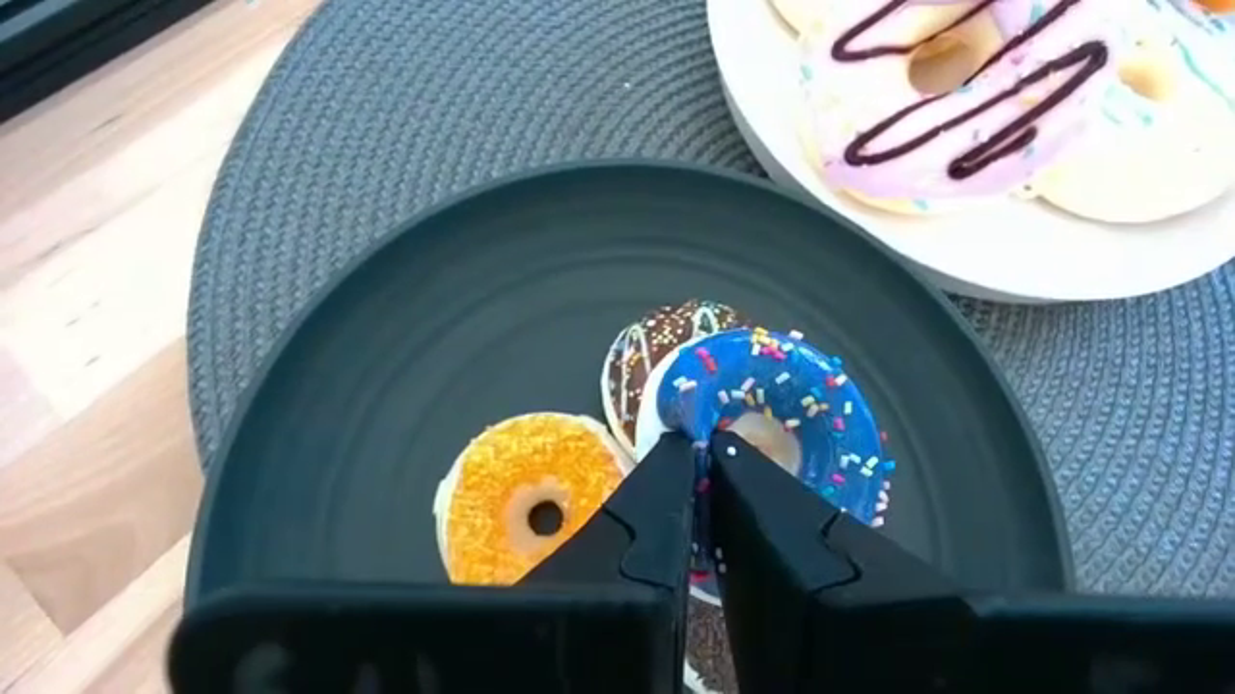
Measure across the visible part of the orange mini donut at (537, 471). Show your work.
True size ≈ 4.3 cm
Edge pixels: (443, 555), (598, 422)
Size in the image = √((598 - 443)² + (555 - 422)²) = 204 px
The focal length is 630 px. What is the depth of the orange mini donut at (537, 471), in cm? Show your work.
Distance from the camera = focal length · true size / size in the image = 630 · 4.3 / 204 = 13.3 cm
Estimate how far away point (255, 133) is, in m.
0.191
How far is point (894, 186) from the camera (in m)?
0.178
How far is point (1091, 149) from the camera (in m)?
0.183
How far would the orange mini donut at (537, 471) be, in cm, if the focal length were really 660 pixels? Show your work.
Distance from the camera = focal length · true size / size in the image = 660 · 4.3 / 204 = 13.9 cm
